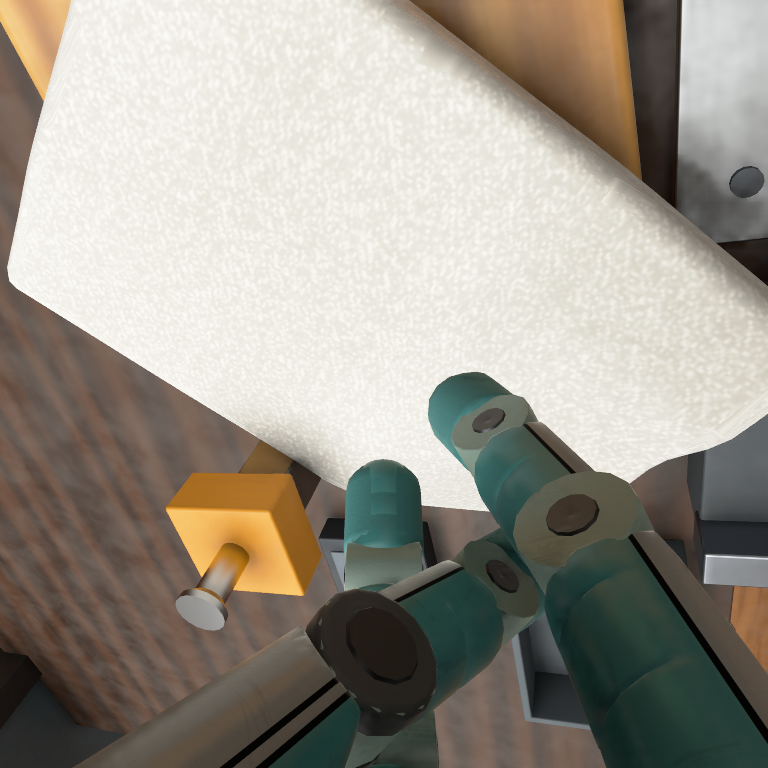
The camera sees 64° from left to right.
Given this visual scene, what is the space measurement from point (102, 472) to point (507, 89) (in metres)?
0.56

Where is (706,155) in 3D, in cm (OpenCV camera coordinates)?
(17.3, -12.3, 32.8)

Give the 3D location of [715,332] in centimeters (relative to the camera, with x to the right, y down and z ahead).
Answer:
(13.9, -2.2, 25.6)

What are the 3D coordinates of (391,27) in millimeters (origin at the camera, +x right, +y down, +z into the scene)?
(3, -140, 240)

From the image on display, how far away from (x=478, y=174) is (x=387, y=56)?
0.06 metres

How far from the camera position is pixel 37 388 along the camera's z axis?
1.948 ft

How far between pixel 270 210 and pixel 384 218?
0.180ft

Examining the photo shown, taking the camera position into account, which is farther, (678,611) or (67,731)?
(67,731)

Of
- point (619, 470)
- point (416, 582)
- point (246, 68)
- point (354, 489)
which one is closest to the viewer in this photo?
point (416, 582)

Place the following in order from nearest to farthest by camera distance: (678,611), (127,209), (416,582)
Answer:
(678,611) < (416,582) < (127,209)

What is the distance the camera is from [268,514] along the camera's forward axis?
0.32 metres

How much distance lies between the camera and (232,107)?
268 mm

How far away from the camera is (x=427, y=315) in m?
0.30

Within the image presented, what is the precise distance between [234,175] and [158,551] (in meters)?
0.54

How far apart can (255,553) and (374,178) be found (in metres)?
0.21

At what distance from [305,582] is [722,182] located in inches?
12.76

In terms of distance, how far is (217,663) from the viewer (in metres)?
0.80

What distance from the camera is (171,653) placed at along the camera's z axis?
82.0 cm

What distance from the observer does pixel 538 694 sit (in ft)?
1.98

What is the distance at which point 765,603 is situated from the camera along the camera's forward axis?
4.994 feet

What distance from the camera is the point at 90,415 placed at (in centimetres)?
59.5

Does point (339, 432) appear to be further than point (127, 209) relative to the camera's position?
Yes

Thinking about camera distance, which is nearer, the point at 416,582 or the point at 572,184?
the point at 416,582
